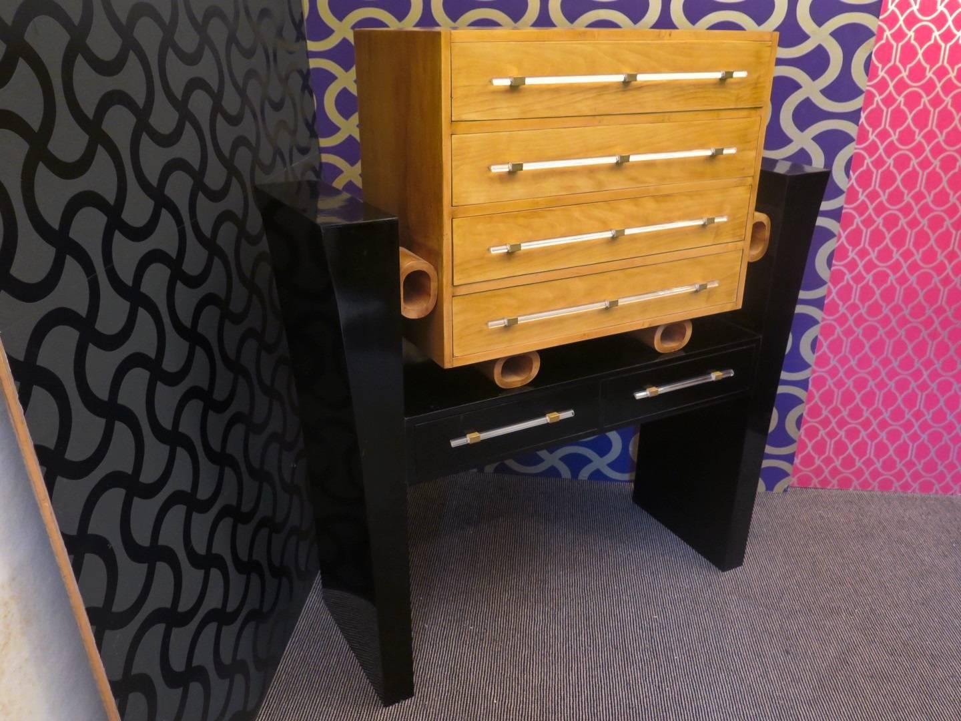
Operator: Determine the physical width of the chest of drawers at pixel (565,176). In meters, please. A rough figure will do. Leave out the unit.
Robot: 0.9
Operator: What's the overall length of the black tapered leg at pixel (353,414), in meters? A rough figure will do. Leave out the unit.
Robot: 1.1
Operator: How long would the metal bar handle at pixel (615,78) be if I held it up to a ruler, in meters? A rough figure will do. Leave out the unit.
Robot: 0.5
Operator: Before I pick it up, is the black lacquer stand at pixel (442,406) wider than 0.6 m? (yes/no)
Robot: Yes.
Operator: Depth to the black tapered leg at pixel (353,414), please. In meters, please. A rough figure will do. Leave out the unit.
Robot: 2.3
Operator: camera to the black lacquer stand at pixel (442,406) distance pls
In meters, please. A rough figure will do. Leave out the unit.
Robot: 2.4
